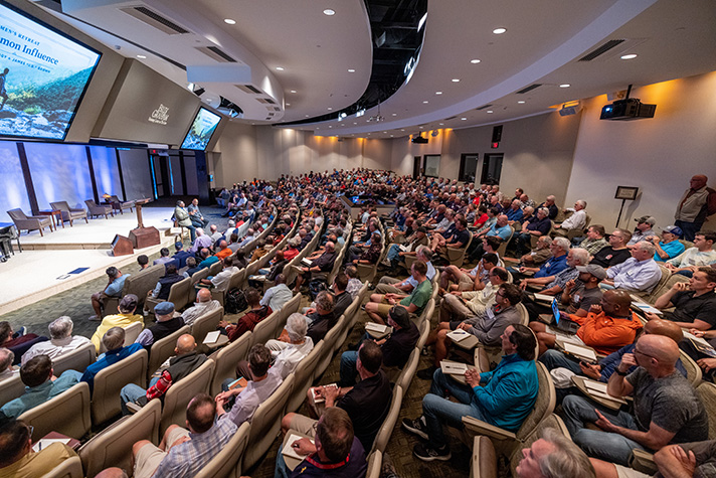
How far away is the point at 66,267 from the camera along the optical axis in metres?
6.95

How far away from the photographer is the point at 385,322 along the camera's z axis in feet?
12.9

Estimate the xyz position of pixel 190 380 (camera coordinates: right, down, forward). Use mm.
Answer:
(-1329, 1126, 2361)

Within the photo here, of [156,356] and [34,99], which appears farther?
[34,99]

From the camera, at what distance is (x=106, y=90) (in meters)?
7.89

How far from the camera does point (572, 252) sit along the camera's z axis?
375cm

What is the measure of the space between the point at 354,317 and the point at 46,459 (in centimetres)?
289

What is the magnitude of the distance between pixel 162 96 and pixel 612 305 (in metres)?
12.7

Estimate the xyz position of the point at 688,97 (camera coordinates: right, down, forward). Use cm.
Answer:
(658, -283, 593)

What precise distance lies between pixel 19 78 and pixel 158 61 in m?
2.66

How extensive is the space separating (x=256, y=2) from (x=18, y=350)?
4.94m

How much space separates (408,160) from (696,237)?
66.2 ft

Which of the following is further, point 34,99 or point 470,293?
point 34,99

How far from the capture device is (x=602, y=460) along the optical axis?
1811 mm

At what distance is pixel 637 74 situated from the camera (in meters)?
5.65

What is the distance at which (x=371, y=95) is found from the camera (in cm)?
1312

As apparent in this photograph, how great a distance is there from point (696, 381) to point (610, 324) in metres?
0.71

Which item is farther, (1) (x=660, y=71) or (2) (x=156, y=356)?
(1) (x=660, y=71)

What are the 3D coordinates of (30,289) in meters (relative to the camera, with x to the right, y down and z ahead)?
(-6.29, 0.97, 5.71)

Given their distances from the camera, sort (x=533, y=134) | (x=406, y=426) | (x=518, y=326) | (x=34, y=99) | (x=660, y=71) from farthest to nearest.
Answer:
(x=533, y=134) > (x=34, y=99) > (x=660, y=71) > (x=406, y=426) > (x=518, y=326)

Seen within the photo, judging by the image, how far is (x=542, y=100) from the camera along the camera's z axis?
8.19 meters

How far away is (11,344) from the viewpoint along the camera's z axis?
3125mm

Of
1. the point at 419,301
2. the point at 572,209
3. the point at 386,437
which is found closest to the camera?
the point at 386,437
